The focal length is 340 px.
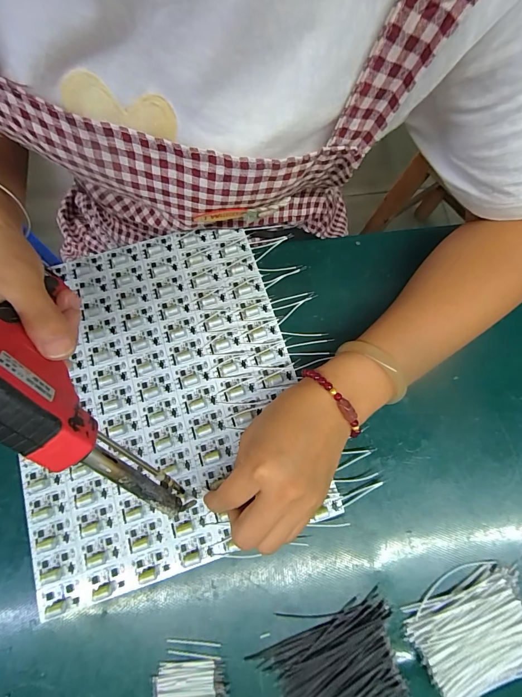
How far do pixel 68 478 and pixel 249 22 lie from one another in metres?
0.326

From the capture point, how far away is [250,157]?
0.680 feet

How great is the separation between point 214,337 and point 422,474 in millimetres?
215

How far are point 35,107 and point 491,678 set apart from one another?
1.539 feet

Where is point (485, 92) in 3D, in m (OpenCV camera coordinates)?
(0.131, -0.149, 0.196)

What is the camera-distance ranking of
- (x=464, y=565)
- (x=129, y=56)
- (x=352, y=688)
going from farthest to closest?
1. (x=464, y=565)
2. (x=352, y=688)
3. (x=129, y=56)

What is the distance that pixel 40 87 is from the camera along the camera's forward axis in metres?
0.187

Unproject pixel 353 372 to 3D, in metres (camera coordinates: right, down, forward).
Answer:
(0.068, 0.018, 0.250)

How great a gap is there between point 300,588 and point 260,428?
0.440ft

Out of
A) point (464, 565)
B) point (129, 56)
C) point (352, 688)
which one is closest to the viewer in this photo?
point (129, 56)

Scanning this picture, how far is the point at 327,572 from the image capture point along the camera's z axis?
10.43 inches

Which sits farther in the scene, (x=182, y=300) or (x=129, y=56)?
(x=182, y=300)

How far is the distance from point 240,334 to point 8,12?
0.777 ft

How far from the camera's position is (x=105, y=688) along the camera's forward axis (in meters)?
0.242

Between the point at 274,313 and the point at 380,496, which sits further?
the point at 274,313

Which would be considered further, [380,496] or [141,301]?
[141,301]

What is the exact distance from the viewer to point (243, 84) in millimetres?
184

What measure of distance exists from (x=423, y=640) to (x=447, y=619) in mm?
24

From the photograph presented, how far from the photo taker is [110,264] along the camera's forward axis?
0.333 meters

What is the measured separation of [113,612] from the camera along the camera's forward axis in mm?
256

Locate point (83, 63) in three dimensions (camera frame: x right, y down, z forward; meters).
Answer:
(-0.095, -0.152, 0.180)

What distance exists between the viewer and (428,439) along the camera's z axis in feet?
0.957

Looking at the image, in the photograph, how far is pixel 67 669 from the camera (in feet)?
0.807
